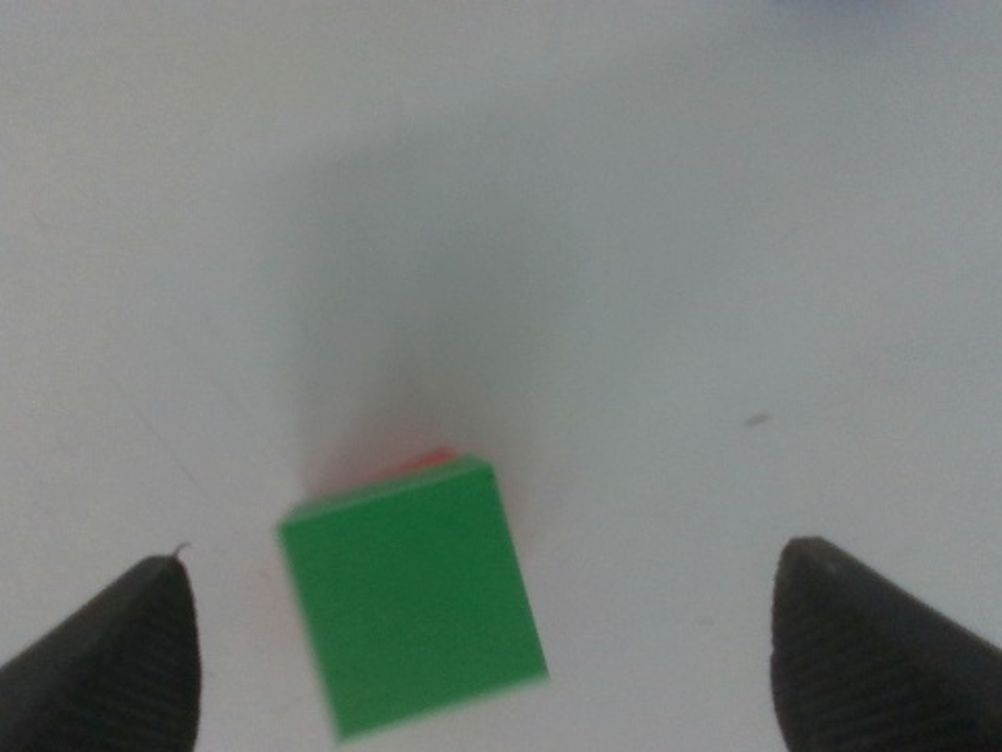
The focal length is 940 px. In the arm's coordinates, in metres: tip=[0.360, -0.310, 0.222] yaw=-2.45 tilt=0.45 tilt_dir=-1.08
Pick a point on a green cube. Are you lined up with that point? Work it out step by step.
Green cube: pixel (412, 596)
Where the gripper would land: (445, 536)
Offset right in the image ~ -0.007 m
Offset up in the image ~ -0.012 m
Image right, in the arm's axes = (cos(yaw), sin(yaw)) = (cos(-2.45), sin(-2.45)) = (-0.770, -0.638)
Image up, in the arm's axes = (-sin(yaw), cos(yaw)) = (0.638, -0.770)
Move = offset right * image right + offset up * image up = -0.007 * (-0.770, -0.638) + (-0.012) * (0.638, -0.770) = (-0.002, 0.014) m
Target = tip + move = (0.360, -0.310) + (-0.002, 0.014) = (0.358, -0.296) m
Length of the move = sqrt((-0.002)**2 + 0.014**2) = 0.014 m
Lined up (within 0.02 m)? 0.014 < 0.02, so yes
